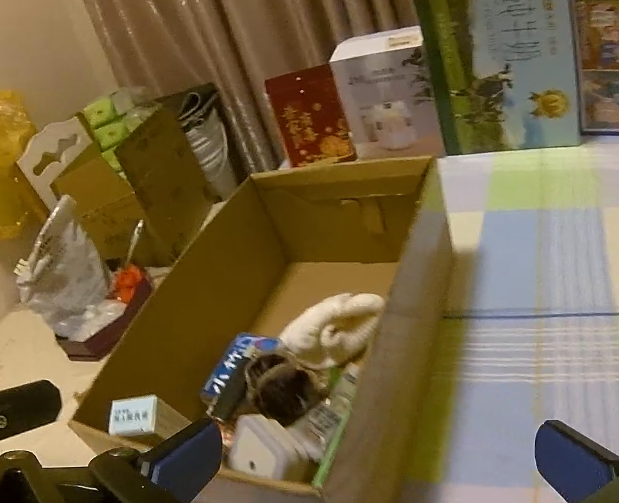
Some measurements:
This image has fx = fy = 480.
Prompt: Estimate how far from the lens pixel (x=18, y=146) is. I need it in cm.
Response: roughly 130.7 centimetres

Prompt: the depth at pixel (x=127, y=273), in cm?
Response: roughly 119.6 centimetres

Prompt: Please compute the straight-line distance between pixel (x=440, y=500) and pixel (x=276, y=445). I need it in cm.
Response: roughly 12.6 centimetres

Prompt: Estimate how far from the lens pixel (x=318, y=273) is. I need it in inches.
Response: roughly 22.1 inches

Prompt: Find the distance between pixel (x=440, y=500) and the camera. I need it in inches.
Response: roughly 11.9 inches

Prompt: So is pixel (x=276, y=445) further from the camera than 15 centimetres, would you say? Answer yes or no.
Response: yes

